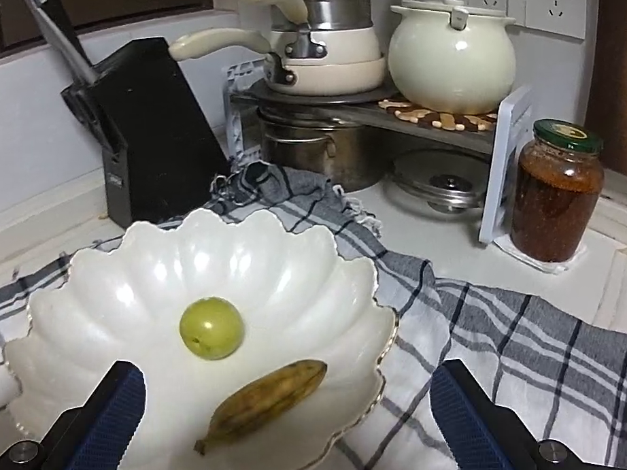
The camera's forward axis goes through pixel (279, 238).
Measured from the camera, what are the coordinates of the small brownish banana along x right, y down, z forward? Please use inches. (-0.4, 4.0, 10.2)
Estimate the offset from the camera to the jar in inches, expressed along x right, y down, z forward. (10.8, -2.4, 14.2)
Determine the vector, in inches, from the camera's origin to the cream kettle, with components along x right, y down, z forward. (7.0, -7.9, 15.7)
